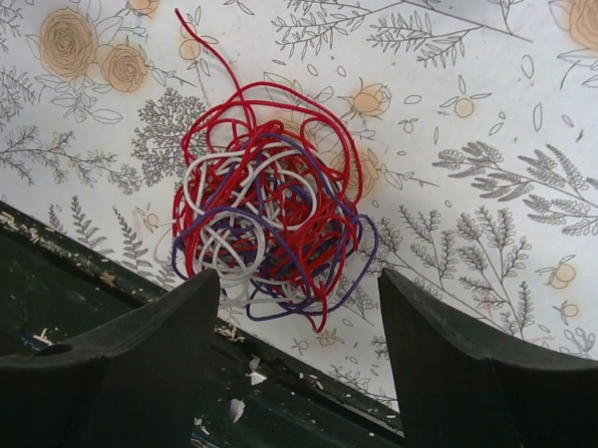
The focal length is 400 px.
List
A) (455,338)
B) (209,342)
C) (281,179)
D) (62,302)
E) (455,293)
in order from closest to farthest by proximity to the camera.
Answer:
(455,338)
(209,342)
(281,179)
(455,293)
(62,302)

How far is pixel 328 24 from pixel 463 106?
0.081 meters

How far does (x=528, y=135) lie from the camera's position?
0.192 meters

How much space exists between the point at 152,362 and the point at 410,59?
0.183m

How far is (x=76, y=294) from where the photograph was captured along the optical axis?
0.890 ft

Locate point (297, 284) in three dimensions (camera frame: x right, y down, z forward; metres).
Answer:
(-0.001, 0.033, 0.214)

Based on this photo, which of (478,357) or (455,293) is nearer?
(478,357)

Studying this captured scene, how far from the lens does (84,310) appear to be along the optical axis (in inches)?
10.69

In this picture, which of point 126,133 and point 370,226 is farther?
point 126,133

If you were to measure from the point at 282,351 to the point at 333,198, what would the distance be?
0.108 metres

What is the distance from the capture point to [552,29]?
183 millimetres

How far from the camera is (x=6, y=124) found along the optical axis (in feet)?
0.835

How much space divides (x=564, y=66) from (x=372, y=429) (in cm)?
22.3

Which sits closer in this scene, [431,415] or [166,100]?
[431,415]

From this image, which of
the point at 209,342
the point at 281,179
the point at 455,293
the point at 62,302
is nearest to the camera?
the point at 209,342

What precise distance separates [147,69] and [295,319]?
169 millimetres

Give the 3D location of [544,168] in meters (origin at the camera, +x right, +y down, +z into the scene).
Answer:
(0.122, -0.027, 0.193)

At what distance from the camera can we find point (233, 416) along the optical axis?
25.7 centimetres

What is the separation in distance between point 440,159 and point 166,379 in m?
0.167

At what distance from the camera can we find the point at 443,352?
8.3cm

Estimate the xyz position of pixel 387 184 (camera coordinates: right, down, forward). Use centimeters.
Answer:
(4.7, -2.1, 21.0)

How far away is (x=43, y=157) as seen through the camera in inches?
9.94

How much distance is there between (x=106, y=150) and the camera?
0.242 meters
